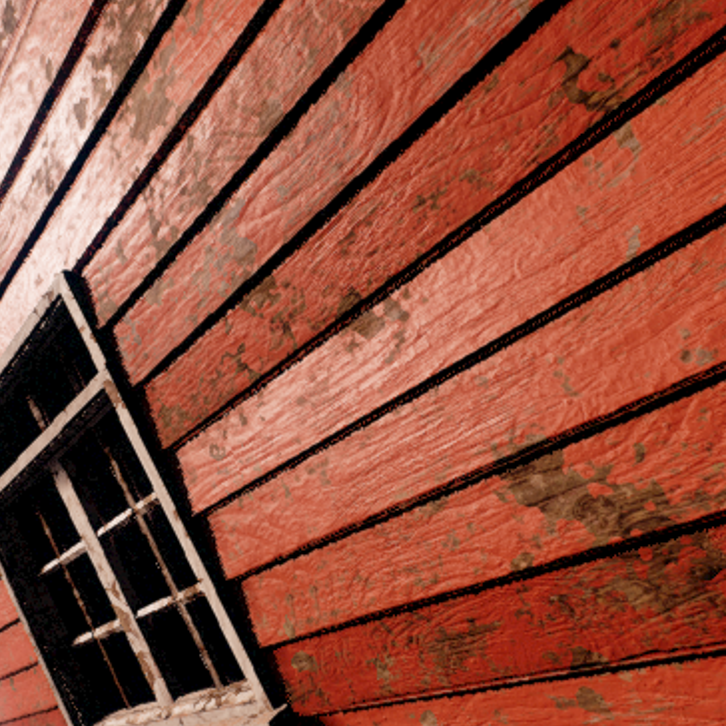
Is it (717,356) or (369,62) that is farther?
(369,62)

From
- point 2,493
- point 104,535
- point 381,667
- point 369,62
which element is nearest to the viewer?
point 369,62

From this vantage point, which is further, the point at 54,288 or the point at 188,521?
the point at 54,288

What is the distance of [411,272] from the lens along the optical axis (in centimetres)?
131

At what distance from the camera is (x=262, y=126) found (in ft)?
4.73

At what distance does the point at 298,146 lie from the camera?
1.41 metres

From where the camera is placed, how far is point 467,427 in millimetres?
1298

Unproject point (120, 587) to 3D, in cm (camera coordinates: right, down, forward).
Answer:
(-90, 83, 226)

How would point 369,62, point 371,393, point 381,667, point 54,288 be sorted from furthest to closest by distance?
point 54,288 > point 381,667 > point 371,393 > point 369,62

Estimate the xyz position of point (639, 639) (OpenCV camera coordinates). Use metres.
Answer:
(0.50, 0.51, 1.17)

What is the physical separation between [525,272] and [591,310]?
0.13 m

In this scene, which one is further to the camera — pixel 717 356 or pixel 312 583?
pixel 312 583

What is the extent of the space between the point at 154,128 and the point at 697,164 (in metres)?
1.25

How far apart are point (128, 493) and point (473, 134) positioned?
1629mm

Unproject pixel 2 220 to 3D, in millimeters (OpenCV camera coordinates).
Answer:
(-1255, -490, 2163)

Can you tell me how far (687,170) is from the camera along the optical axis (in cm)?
102

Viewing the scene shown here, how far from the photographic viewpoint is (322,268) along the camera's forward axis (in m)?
1.43

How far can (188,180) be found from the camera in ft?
5.29

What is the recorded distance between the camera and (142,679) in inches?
157

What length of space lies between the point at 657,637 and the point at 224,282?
1.20 meters

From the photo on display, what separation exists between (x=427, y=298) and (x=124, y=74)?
1.03m

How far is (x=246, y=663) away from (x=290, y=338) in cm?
98

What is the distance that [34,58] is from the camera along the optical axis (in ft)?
6.10
